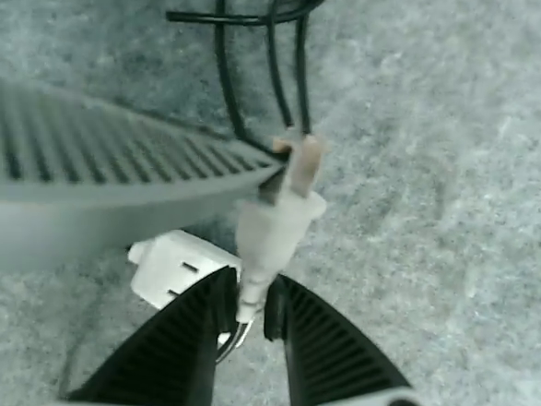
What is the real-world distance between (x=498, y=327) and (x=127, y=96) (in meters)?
0.18

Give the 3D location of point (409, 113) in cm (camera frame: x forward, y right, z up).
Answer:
(17.3, 5.9, 3.8)

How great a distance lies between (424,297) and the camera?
175 millimetres

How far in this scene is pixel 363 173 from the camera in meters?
0.17

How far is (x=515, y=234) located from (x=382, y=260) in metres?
0.06

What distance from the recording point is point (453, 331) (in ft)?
0.58

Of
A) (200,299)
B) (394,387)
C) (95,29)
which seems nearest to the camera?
(394,387)

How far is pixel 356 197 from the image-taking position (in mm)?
175

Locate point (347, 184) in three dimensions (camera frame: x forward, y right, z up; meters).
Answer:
(0.175, 0.033, 0.008)

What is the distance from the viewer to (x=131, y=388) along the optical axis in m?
0.08

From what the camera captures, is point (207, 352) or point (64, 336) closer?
point (207, 352)

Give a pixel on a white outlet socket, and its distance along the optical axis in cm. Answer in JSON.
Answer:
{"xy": [173, 266], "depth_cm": 16.0}

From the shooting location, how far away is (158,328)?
0.10 meters

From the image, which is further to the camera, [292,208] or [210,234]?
[210,234]

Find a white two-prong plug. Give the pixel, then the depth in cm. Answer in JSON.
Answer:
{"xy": [276, 218], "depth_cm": 9.9}

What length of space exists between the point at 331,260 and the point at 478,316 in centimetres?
6.7

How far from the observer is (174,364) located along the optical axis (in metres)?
0.09

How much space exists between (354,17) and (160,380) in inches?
6.11

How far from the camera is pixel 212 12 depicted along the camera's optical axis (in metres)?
0.17
